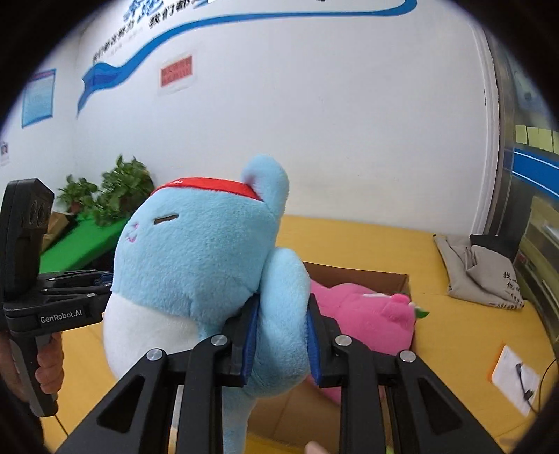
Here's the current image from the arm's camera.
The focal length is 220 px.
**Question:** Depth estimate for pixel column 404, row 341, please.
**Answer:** Looks like 9.5in.

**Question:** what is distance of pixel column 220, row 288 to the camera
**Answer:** Looks like 3.5in.

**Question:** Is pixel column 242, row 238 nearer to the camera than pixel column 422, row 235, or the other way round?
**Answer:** Pixel column 242, row 238, it seems.

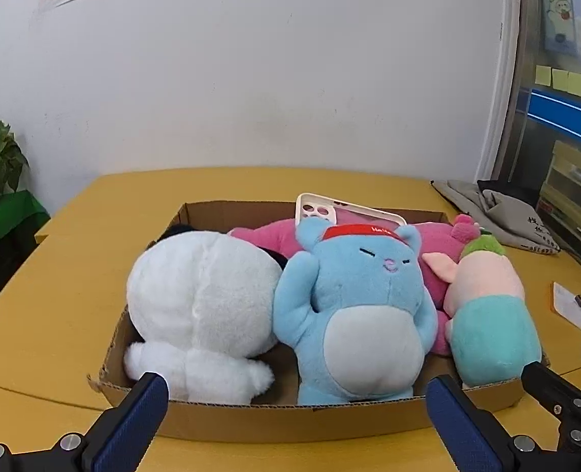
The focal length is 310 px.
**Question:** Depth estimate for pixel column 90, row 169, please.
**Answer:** Looks like 34.2in.

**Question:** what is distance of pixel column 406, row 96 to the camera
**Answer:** Looks like 33.1in.

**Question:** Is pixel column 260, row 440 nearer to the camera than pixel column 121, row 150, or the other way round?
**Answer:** Pixel column 260, row 440, it seems.

